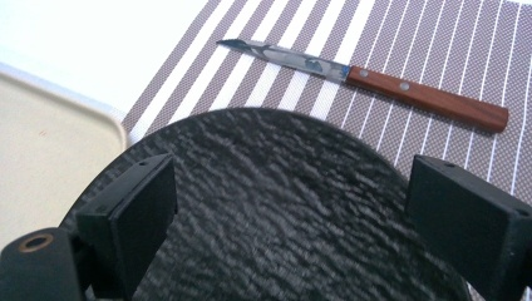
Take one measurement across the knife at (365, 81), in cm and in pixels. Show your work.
Actual span ~ 20.4 cm
Endpoints: (220, 40), (506, 122)
Span in the image = sqrt((506 - 220)**2 + (122 - 40)**2) = 298 px
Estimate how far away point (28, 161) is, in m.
0.193
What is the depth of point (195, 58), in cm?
21.8
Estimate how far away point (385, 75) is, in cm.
18.2
